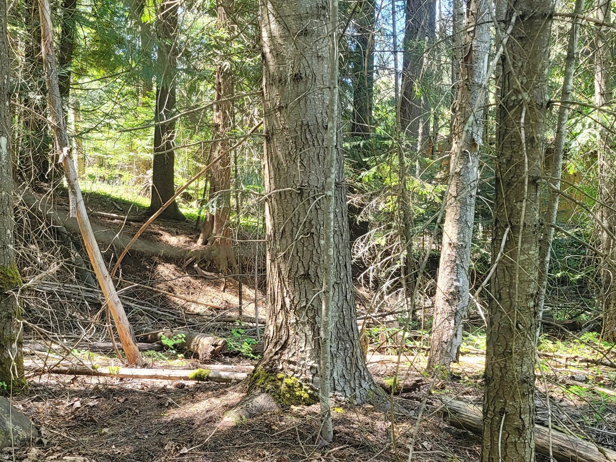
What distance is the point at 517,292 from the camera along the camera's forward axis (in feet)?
9.50

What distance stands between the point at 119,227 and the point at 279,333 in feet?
25.5

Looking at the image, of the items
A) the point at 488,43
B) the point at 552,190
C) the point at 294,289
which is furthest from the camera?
the point at 488,43

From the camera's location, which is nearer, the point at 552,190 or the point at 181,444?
the point at 552,190

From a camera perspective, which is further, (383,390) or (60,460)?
(383,390)

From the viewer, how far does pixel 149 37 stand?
22.1 feet

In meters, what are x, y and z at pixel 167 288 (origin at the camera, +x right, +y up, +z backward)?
(-2.40, -0.98, -10.05)

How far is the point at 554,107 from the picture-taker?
11.0 feet

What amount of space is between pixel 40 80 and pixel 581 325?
8241 millimetres

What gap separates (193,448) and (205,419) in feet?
1.50

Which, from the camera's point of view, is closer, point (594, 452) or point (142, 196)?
point (594, 452)

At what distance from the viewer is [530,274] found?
2.88 meters

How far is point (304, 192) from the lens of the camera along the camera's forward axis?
4216 mm

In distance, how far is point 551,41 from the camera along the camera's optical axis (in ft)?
9.61

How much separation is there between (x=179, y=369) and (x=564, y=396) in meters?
3.36

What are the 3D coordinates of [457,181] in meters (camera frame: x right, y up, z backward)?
(1.41, 0.46, -6.02)

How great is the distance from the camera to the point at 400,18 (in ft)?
16.7

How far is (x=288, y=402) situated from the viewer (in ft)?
13.7

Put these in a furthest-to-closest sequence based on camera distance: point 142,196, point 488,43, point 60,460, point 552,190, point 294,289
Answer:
point 142,196, point 488,43, point 294,289, point 60,460, point 552,190

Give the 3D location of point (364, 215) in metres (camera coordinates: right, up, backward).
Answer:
(0.69, 0.19, -7.91)

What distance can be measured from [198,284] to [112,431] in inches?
255

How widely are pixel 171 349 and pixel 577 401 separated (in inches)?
170

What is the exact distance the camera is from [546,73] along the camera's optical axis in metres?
2.82
